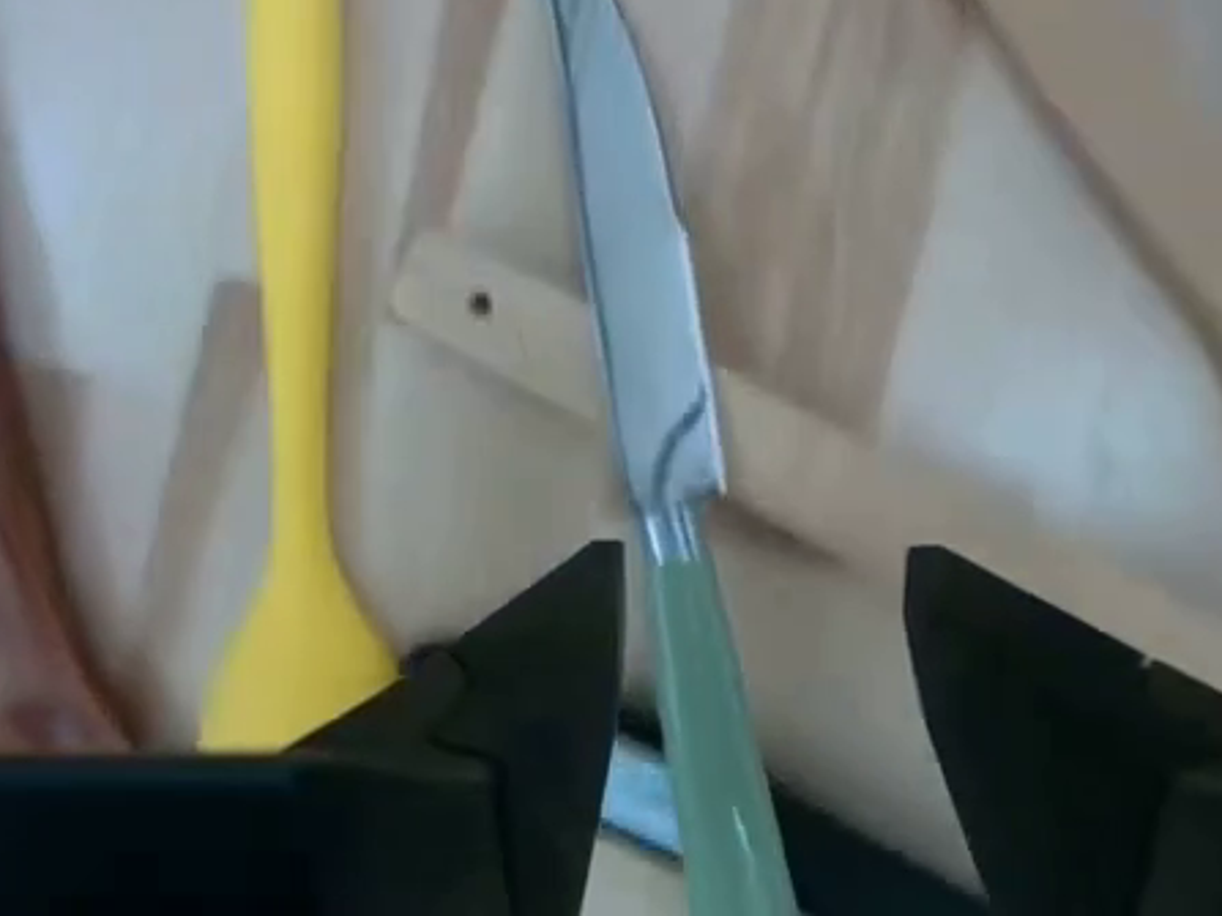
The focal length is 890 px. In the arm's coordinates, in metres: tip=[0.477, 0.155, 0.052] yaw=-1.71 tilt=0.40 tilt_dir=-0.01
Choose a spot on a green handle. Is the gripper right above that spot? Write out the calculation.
Green handle: at (734, 862)
Going straight down, the gripper lands at: (759, 535)
Offset right in the image ≈ -0.006 m
Offset up in the image ≈ -0.053 m
Image right, in the arm's axes = (cos(yaw), sin(yaw)) = (cos(-1.71), sin(-1.71)) = (-0.139, -0.990)
Image up, in the arm's axes = (-sin(yaw), cos(yaw)) = (0.990, -0.139)
Move = offset right × image right + offset up × image up = -0.006 × (-0.139, -0.990) + (-0.053) × (0.990, -0.139) = (-0.052, 0.013) m
New position = tip + move = (0.477, 0.155) + (-0.052, 0.013) = (0.425, 0.168) m
Distance to move = √((-0.052)² + 0.013²) = 0.054 m
Lined up (within 0.02 m)? 0.054 ≥ 0.02, so no
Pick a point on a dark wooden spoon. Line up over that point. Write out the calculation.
Dark wooden spoon: at (42, 701)
Going straight down, the gripper lands at: (759, 535)
Offset right in the image ≈ -0.139 m
Offset up in the image ≈ -0.033 m
Image right, in the arm's axes = (cos(yaw), sin(yaw)) = (cos(-1.71), sin(-1.71)) = (-0.139, -0.990)
Image up, in the arm's axes = (-sin(yaw), cos(yaw)) = (0.990, -0.139)
Move = offset right × image right + offset up × image up = -0.139 × (-0.139, -0.990) + (-0.033) × (0.990, -0.139) = (-0.013, 0.142) m
New position = tip + move = (0.477, 0.155) + (-0.013, 0.142) = (0.464, 0.297) m
Distance to move = √((-0.013)² + 0.142²) = 0.143 m
Lined up before moving (within 0.02 m)? 0.143 ≥ 0.02, so no
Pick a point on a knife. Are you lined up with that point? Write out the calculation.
Knife: at (632, 228)
Going straight down, the gripper lands at: (759, 535)
Offset right in the image ≈ -0.024 m
Offset up in the image ≈ 0.058 m
Image right, in the arm's axes = (cos(yaw), sin(yaw)) = (cos(-1.71), sin(-1.71)) = (-0.139, -0.990)
Image up, in the arm's axes = (-sin(yaw), cos(yaw)) = (0.990, -0.139)
Move = offset right × image right + offset up × image up = -0.024 × (-0.139, -0.990) + 0.058 × (0.990, -0.139) = (0.061, 0.016) m
New position = tip + move = (0.477, 0.155) + (0.061, 0.016) = (0.538, 0.171) m
Distance to move = √(0.061² + 0.016²) = 0.063 m
Lined up (within 0.02 m)? 0.063 ≥ 0.02, so no
